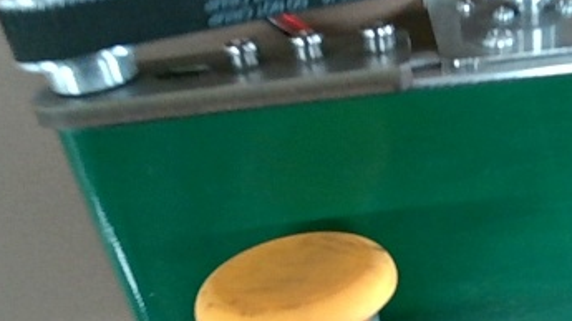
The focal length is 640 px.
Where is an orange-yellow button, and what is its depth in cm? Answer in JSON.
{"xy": [289, 293], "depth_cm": 11.6}
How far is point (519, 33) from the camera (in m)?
0.140
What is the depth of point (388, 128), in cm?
13.3
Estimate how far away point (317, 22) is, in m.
0.188
